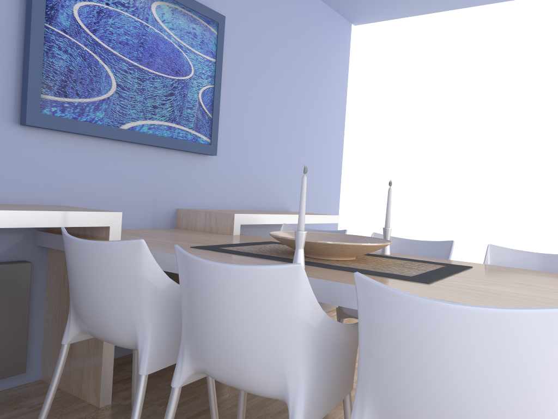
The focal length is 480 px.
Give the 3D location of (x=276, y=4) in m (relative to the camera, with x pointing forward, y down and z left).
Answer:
(3.69, -1.57, 0.02)

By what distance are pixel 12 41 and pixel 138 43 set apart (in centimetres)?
64

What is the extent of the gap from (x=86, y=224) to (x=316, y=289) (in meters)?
1.06

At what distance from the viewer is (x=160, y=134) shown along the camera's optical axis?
2750 millimetres

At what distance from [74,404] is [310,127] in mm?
2892

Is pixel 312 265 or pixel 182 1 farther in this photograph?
pixel 182 1

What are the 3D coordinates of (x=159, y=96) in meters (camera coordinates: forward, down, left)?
(2.73, -0.64, 0.67)

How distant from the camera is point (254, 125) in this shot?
11.7 feet

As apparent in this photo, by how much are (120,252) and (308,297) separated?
25.6 inches

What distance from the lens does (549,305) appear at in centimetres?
123

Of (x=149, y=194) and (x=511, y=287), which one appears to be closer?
(x=511, y=287)

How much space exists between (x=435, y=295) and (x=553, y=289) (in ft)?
1.65

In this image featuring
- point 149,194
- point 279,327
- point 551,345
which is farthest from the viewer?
point 149,194

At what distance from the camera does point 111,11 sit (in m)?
2.44

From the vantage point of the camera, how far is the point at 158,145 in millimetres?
2739

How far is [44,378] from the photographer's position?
90.8 inches

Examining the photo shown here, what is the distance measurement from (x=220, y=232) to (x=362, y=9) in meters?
2.74

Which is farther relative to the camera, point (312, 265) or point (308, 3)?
point (308, 3)

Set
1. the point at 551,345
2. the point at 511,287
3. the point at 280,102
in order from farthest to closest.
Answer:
1. the point at 280,102
2. the point at 511,287
3. the point at 551,345

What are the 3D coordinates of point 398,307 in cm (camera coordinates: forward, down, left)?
(98, 20, -24)

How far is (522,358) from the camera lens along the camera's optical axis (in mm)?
871

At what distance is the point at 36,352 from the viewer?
7.55 ft

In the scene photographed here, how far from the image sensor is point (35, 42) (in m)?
2.12
